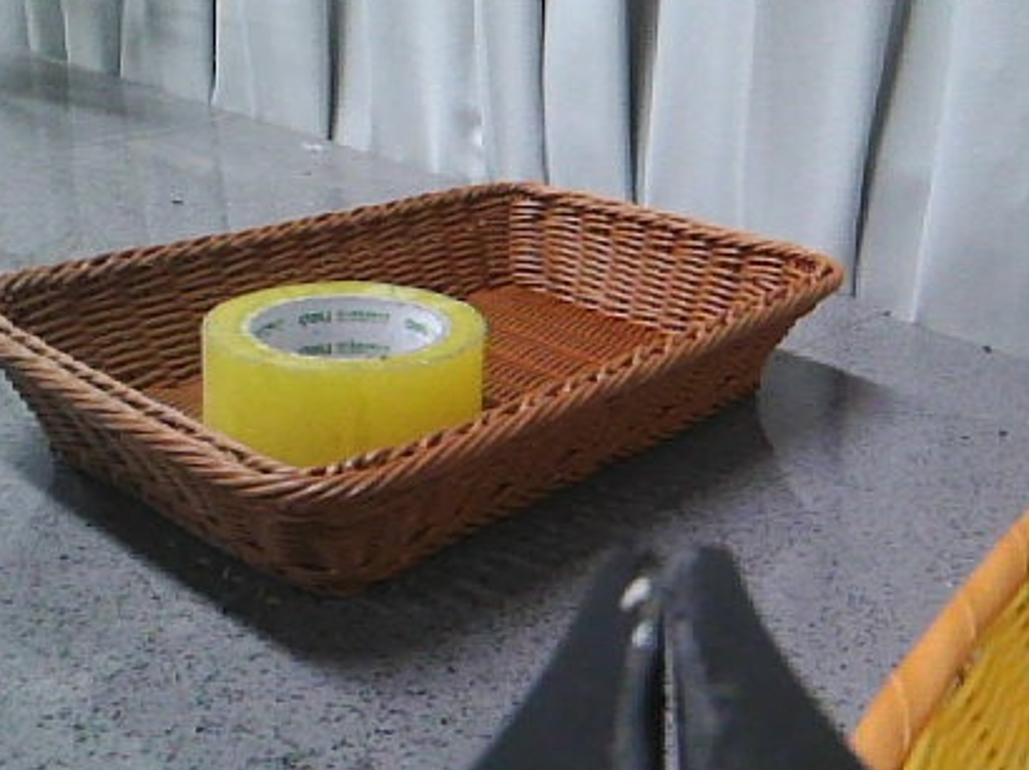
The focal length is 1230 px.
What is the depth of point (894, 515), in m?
0.51
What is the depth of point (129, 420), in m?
0.40
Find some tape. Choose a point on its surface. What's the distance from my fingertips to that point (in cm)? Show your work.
Where the fingertips would meet: pixel (669, 633), depth ≈ 11.7 cm
Tape: pixel (319, 374), depth ≈ 44.5 cm
Forward = object depth − fingertip depth = 44.5 − 11.7 = 32.8 cm
Right of the fingertips ≈ -12.5 cm
Down from the fingertips ≈ -0.5 cm
Total distance = √(forward² + right² + down²) = √(32.8² + (-12.5)² + (-0.5)²) = 35.1 cm
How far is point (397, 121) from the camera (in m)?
1.03
